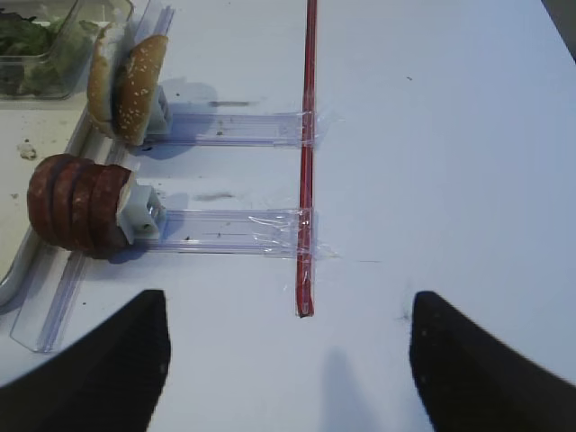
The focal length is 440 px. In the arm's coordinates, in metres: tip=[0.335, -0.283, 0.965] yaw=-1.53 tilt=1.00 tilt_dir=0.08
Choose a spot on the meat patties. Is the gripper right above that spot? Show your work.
Meat patties: pixel (76, 206)
Spot straight below the gripper: (304, 423)
Error right in the picture: about -0.135 m
Error up in the picture: about 0.112 m
Picture right, in the arm's axes = (cos(yaw), sin(yaw)) = (cos(-1.53), sin(-1.53)) = (0.041, -0.999)
Picture up, in the arm's axes = (-sin(yaw), cos(yaw)) = (0.999, 0.041)
Move = error right * picture right + error up * picture up = -0.135 * (0.041, -0.999) + 0.112 * (0.999, 0.041) = (0.106, 0.139) m
New position = tip + move = (0.335, -0.283) + (0.106, 0.139) = (0.441, -0.144) m
Length of the move = sqrt(0.106^2 + 0.139^2) = 0.175 m
Lined up (within 0.02 m)? 0.175 >= 0.02, so no
